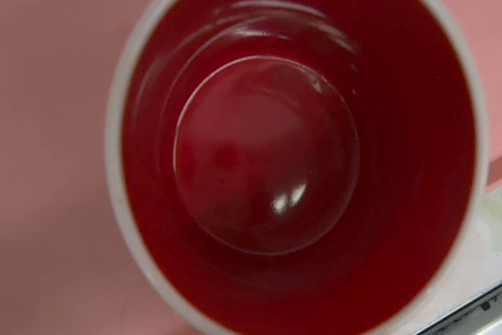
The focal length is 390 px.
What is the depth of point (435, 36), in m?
0.090
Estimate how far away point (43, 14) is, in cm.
14.0
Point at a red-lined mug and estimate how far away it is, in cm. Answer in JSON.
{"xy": [298, 119], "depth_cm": 15.6}
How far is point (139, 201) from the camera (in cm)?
8.4
